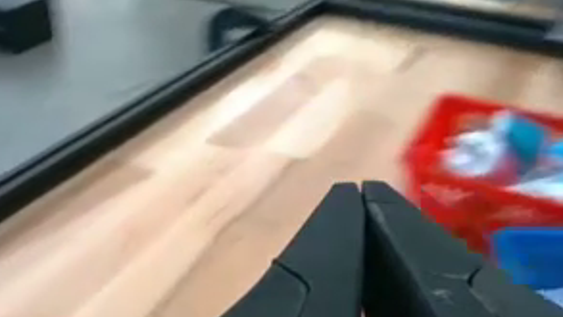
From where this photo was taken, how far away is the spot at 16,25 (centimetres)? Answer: 273.4
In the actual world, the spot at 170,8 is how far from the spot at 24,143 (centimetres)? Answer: 141.9
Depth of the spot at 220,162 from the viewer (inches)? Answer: 18.8
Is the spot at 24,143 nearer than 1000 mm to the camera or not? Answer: no
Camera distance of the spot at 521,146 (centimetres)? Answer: 39.8
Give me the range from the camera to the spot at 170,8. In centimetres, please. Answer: 329.1
